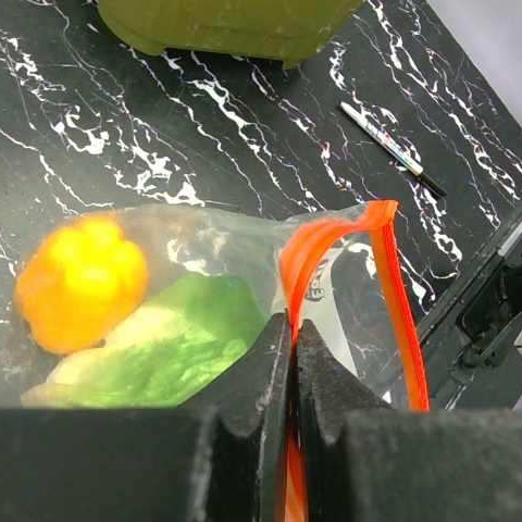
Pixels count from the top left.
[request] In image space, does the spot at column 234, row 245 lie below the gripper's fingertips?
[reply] no
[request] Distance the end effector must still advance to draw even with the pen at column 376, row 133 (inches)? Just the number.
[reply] 14.8
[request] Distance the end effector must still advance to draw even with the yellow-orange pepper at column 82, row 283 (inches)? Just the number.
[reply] 3.3
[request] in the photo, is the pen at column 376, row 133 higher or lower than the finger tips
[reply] higher
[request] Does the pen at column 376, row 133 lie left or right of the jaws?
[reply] right
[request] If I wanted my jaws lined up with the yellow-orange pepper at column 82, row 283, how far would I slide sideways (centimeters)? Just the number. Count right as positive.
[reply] -12.4
